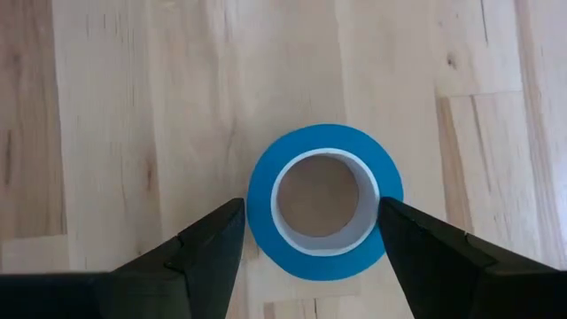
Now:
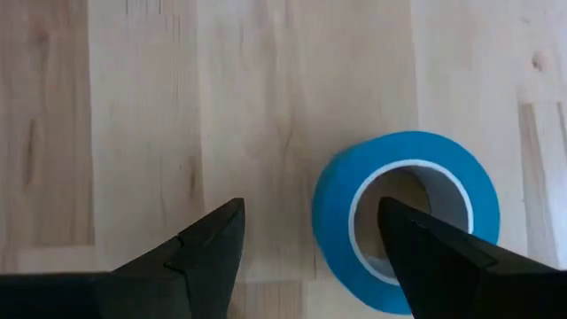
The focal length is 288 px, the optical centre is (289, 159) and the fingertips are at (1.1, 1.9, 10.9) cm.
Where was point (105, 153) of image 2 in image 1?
[74, 155]
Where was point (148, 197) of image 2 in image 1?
[111, 190]
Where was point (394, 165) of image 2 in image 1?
[310, 153]
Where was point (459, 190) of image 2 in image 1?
[367, 174]
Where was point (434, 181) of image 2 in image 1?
[352, 167]
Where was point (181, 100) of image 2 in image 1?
[136, 106]
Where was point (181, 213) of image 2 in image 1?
[139, 204]
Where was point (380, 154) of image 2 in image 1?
[297, 144]
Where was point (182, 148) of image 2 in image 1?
[139, 147]
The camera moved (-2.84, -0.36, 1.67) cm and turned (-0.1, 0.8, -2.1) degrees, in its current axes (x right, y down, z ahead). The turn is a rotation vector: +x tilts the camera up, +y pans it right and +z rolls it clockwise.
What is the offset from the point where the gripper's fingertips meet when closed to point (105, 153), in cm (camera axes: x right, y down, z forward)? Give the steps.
In image 1: (74, 155)
Lens distortion: small
With the camera's turn undone = (74, 155) rotated by (0.1, -0.8, 2.1) degrees = (68, 146)
Parallax in x = 68 − 105 = -37 px
Pixels from centre = 68 − 289 = -221 px
Depth = (focal length × move right − pixels from centre × move ahead) ÷ parallax = (288 × (-2.84) − (-221) × 1.67) ÷ (-37) = (-817.92 − (-369.07)) ÷ (-37) = -448.85 ÷ (-37) = 12.1 cm
Right of the camera = (x − centre x) × depth ÷ focal length = (105 − 289) × 12.1 ÷ 288 = -7.7 cm
Down from the camera = (y − centre y) × depth ÷ focal length = (153 − 159) × 12.1 ÷ 288 = -0.3 cm
From the fingertips = (right, down, depth) − fingertips = (-7.7, -0.3, 12.1) − (1.1, 1.9, 10.9) = (-8.8, -2.2, 1.2) cm
Is that point where the fingertips would close? no
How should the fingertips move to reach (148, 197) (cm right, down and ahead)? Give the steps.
In image 1: (111, 190)
Lens distortion: small
With the camera's turn undone = (111, 190) rotated by (0.1, -0.8, 2.1) degrees = (104, 183)
Parallax in x = 104 − 148 = -44 px
Pixels from centre = 104 − 289 = -185 px
Depth = (focal length × move right − pixels from centre × move ahead) ÷ parallax = (288 × (-2.84) − (-185) × 1.67) ÷ (-44) = (-817.92 − (-308.95)) ÷ (-44) = -508.97 ÷ (-44) = 11.6 cm
Right of the camera = (x − centre x) × depth ÷ focal length = (148 − 289) × 11.6 ÷ 288 = -5.7 cm
Down from the camera = (y − centre y) × depth ÷ focal length = (197 − 159) × 11.6 ÷ 288 = 1.5 cm
From the fingertips = (right, down, depth) − fingertips = (-5.7, 1.5, 11.6) − (1.1, 1.9, 10.9) = (-6.8, -0.4, 0.7) cm
Is that point where the fingertips would close? no
